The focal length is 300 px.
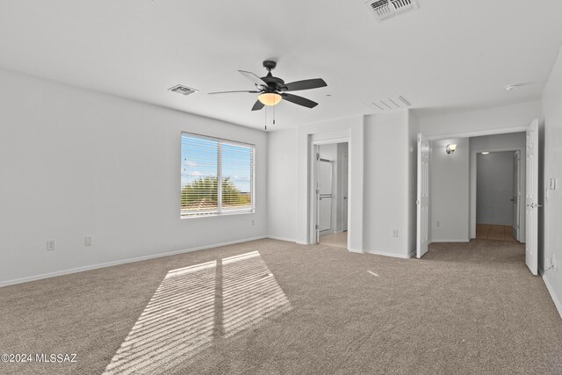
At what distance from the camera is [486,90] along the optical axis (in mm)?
4051

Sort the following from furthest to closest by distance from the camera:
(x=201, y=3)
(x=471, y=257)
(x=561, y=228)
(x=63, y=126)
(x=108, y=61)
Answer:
1. (x=471, y=257)
2. (x=63, y=126)
3. (x=108, y=61)
4. (x=561, y=228)
5. (x=201, y=3)

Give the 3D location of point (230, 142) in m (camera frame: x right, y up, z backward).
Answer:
(-1.03, 0.92, -6.19)

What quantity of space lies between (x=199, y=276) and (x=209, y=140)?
111 inches

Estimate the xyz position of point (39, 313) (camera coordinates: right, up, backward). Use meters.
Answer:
(-2.17, -1.13, -2.72)

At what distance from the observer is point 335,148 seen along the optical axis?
794cm

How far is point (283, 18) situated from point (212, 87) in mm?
1827

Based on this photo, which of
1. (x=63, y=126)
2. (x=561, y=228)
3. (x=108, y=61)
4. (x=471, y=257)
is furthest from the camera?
(x=471, y=257)

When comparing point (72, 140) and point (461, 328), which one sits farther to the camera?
point (72, 140)

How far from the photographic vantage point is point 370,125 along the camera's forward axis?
5.46m

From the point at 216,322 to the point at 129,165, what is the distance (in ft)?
10.2

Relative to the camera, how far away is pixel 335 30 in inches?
102

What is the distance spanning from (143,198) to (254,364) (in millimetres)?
3626

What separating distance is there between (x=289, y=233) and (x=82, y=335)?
4642 mm

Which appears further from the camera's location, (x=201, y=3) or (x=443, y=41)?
(x=443, y=41)

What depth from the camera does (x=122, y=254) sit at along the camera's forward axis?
4527mm

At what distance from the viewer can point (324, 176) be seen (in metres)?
7.79

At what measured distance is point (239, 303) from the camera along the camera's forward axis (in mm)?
2963

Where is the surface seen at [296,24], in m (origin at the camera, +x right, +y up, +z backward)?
(0.13, 1.35, -2.50)

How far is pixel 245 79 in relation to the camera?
3.71 metres

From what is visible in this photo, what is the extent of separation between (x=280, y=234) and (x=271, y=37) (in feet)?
15.5

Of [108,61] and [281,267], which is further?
[281,267]

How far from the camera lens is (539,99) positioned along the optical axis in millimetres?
4434
